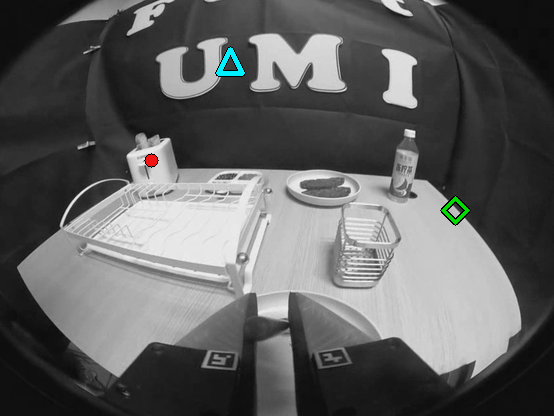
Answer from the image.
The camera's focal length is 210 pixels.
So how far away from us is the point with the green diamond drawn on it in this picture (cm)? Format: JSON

{"estimate_cm": 45}

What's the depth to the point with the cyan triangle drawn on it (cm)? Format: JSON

{"estimate_cm": 57}

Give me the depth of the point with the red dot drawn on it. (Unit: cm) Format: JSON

{"estimate_cm": 51}

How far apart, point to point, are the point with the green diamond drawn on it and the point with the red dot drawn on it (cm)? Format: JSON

{"estimate_cm": 87}

